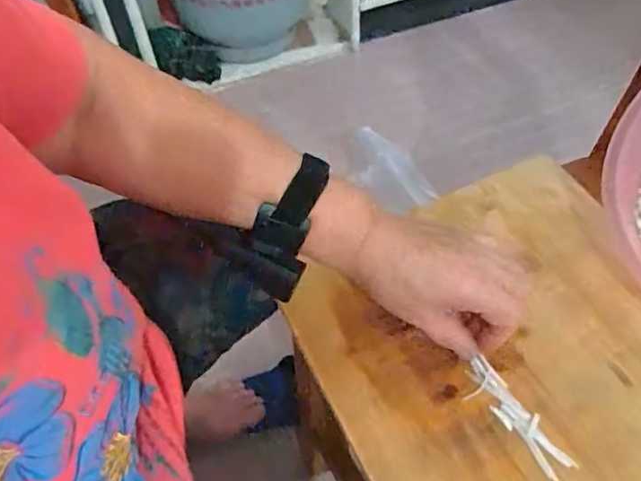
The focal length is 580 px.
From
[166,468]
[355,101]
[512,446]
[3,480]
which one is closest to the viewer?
[3,480]

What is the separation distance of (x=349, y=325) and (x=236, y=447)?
0.48 m

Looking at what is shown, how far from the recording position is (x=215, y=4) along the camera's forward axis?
130.4 cm

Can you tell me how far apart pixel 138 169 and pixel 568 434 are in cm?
35.1

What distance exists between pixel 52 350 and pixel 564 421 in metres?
0.35

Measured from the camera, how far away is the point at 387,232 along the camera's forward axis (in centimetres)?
40.1

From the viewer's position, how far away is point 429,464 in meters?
0.40

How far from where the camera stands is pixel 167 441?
0.37 metres

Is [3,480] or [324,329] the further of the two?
[324,329]

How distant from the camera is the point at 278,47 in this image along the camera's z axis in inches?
56.72

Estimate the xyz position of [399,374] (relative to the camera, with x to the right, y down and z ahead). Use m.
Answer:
(0.060, 0.104, 0.443)

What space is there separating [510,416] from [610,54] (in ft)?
4.61

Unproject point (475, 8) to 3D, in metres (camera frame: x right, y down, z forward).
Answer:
(0.398, -0.591, 1.543)

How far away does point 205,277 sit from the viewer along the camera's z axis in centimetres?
49.4

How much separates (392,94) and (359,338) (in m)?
1.15

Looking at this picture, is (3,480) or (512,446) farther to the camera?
(512,446)

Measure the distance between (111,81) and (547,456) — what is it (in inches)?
14.68

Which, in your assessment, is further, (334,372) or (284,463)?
(284,463)

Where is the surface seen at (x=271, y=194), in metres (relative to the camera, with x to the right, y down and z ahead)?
(-0.032, -0.029, 0.387)

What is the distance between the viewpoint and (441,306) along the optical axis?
1.297 feet

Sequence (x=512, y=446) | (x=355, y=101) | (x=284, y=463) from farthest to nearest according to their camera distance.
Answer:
1. (x=355, y=101)
2. (x=284, y=463)
3. (x=512, y=446)

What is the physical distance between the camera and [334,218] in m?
0.40

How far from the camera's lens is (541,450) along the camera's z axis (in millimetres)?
394
